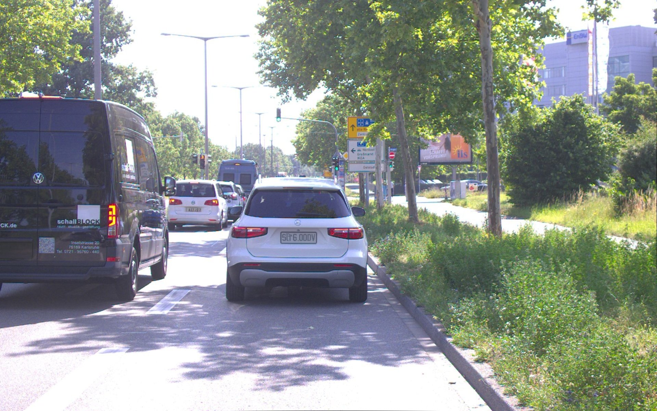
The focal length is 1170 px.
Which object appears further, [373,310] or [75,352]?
[373,310]

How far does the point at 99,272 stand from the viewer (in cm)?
1363

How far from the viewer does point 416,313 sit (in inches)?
559

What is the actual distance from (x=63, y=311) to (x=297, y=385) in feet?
18.7

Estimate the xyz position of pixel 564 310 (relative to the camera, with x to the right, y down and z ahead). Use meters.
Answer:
(1.89, 0.86, 9.31)

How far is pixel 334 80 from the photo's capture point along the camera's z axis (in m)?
53.1

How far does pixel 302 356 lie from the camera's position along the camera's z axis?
10.5m

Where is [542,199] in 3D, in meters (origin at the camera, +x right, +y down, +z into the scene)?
(9.65, -0.09, 52.34)

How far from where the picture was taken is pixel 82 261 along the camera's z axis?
1377 cm

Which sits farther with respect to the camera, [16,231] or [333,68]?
[333,68]

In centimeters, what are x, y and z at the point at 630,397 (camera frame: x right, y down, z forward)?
(179, 115, 690)

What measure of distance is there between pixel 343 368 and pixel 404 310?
4775 mm

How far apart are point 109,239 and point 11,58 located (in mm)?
37205

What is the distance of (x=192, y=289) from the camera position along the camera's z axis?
56.1 feet

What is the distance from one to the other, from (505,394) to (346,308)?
6807 mm

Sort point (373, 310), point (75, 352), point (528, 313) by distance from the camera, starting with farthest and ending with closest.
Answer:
1. point (373, 310)
2. point (75, 352)
3. point (528, 313)

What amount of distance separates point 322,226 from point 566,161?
3871 cm

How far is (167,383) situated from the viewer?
29.8ft

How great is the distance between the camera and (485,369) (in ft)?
29.7

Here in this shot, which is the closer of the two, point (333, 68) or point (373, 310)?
point (373, 310)

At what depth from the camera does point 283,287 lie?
47.0ft

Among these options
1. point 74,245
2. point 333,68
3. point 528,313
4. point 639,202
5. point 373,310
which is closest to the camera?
point 528,313

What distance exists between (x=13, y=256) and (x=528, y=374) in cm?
749
